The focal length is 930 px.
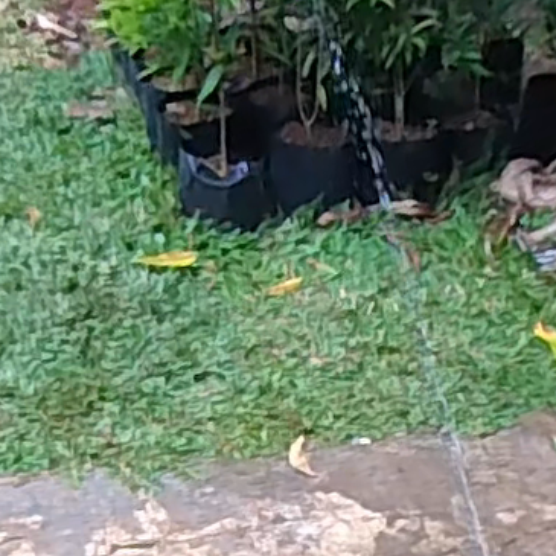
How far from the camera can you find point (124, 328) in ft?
4.943

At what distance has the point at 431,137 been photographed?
6.035ft

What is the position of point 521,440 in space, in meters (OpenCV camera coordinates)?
(0.348, 0.232, 1.299)

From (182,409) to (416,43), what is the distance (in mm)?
764

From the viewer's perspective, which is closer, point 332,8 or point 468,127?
point 332,8

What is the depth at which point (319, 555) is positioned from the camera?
3.627 ft

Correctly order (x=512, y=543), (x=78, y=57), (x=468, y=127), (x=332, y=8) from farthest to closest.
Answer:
(x=78, y=57), (x=468, y=127), (x=332, y=8), (x=512, y=543)

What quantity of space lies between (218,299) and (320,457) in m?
0.425

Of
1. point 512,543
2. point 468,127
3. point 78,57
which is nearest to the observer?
point 512,543

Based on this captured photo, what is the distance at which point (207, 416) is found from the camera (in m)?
1.348

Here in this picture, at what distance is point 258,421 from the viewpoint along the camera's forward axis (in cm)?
134.7

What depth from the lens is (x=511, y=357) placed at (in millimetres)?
1447

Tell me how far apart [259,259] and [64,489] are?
2.126 ft

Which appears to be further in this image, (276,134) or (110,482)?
(276,134)

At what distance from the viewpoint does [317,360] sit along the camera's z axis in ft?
4.788

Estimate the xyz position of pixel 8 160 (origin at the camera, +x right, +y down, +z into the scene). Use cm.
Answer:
(-56.0, -23.6, 200.9)

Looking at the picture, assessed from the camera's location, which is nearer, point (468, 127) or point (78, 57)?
point (468, 127)

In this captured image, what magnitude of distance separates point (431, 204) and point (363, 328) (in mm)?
395

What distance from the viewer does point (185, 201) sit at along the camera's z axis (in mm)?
1780

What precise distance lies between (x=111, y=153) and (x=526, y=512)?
1227 mm

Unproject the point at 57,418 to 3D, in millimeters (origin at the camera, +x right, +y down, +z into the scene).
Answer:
(-318, 203, 1330)

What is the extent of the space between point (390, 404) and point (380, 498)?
0.209 m

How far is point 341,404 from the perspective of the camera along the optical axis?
54.05 inches
